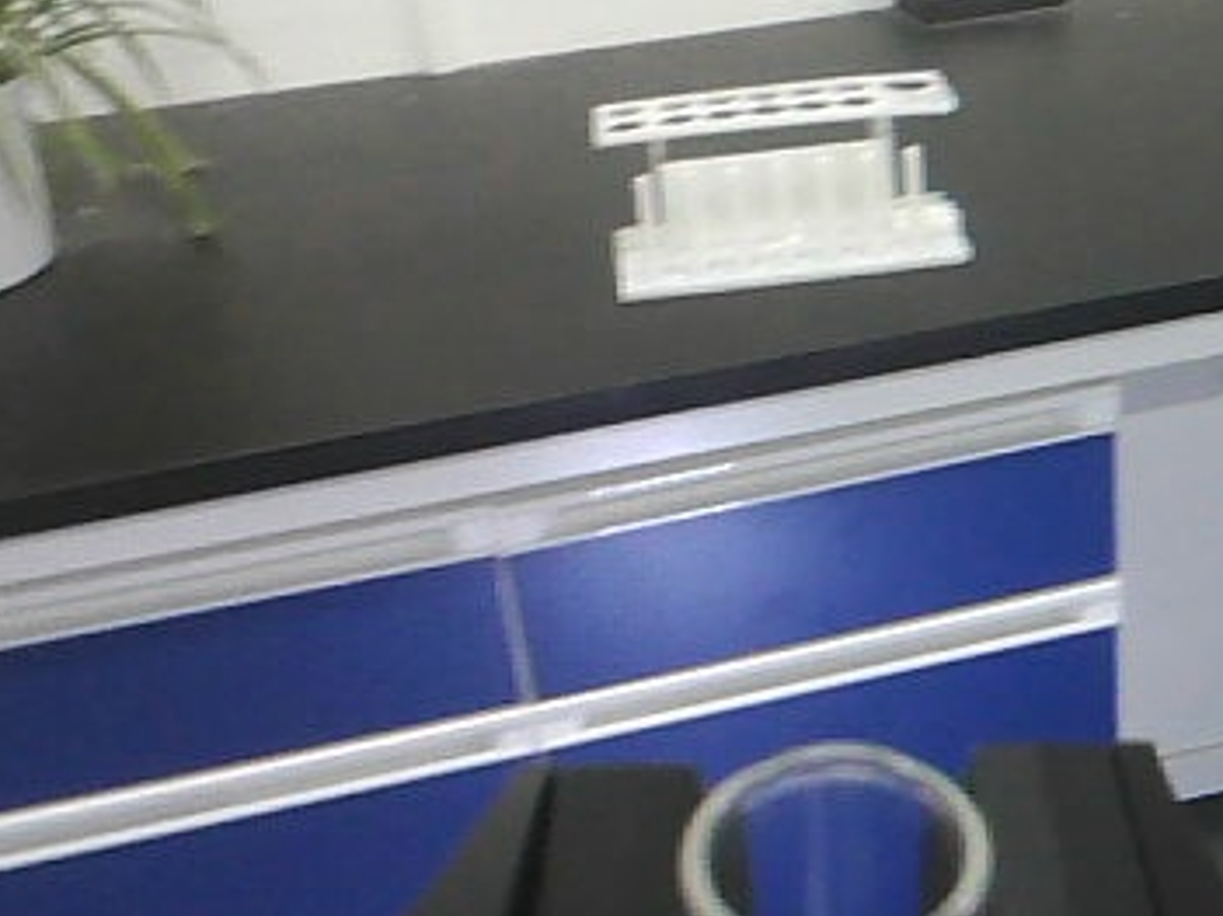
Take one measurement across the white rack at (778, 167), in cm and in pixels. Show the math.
True size: about 12.5 cm
Endpoints: (769, 83), (791, 281)
Apparent size = sqrt((791 - 769)^2 + (281 - 83)^2) = 199 px
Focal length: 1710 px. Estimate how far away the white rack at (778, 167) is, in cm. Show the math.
Distance = focal length * true size / apparent size = 1710 * 12.5 / 199 = 107.4 cm
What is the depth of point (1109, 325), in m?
1.005
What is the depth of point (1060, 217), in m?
1.109
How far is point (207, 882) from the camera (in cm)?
103.8
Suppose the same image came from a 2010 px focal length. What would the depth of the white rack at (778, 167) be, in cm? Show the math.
Distance = focal length * true size / apparent size = 2010 * 12.5 / 199 = 126.3 cm
